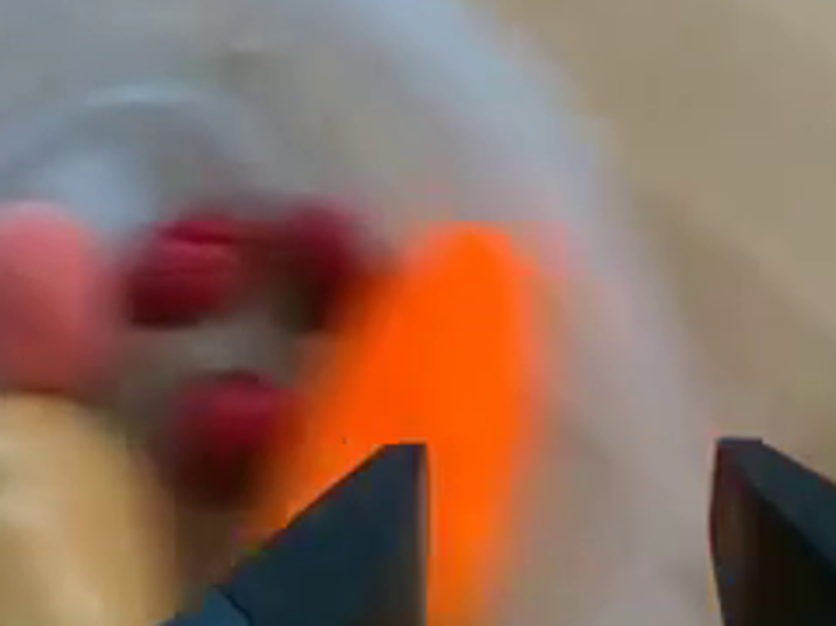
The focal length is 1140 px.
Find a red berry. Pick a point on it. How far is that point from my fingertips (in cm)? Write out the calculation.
Where the fingertips would meet: pixel (571, 489), depth ≈ 10.9 cm
Red berry: pixel (8, 271), depth ≈ 18.8 cm
Ahead = object depth - fingertip depth = 18.8 - 10.9 = 7.9 cm
Right of the fingertips ≈ -8.6 cm
Down from the fingertips ≈ -2.3 cm
Total distance = √(ahead² + right² + down²) = √(7.9² + (-8.6)² + (-2.3)²) = 11.9 cm
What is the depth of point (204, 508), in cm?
20.1
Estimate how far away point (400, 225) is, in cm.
21.6
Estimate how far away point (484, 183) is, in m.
0.220
